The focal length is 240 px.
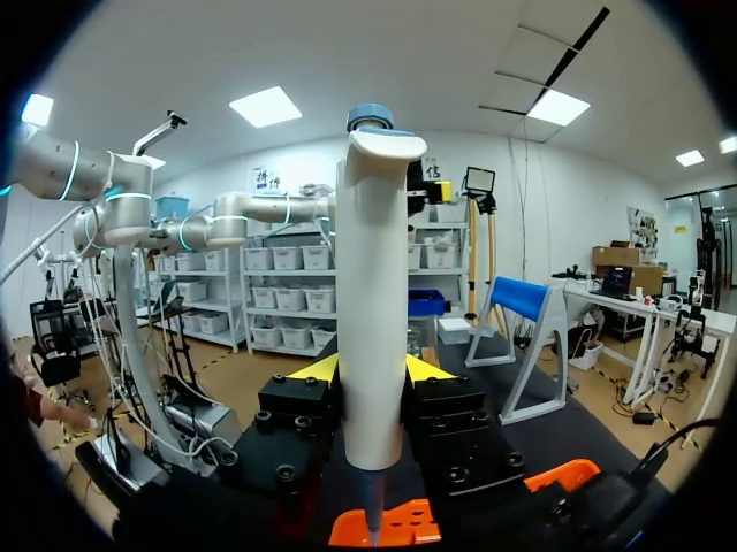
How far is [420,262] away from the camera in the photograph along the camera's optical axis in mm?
2239

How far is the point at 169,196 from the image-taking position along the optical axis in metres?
2.445

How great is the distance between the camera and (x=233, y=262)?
2695mm

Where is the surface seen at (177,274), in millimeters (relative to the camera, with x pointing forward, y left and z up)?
(2718, 2869, -82)

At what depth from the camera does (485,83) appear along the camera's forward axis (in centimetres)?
154.5

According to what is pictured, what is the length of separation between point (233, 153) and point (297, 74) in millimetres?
1919

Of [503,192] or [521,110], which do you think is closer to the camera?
[521,110]

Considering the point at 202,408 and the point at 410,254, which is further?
the point at 410,254

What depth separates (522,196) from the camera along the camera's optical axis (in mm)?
2484

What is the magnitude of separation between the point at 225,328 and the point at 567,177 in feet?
16.792

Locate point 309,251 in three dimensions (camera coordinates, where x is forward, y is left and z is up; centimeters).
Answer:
(228.0, 61.7, 16.9)

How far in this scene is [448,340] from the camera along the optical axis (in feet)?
2.749

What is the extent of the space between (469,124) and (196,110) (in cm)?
306.9

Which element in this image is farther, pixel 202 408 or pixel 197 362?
pixel 197 362

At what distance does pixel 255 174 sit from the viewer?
2.881m

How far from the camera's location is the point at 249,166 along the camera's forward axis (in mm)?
2888

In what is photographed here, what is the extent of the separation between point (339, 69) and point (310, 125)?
103.8 cm

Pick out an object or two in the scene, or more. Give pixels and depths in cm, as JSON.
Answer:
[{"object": "white pipette", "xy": [373, 311], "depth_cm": 11.4}]
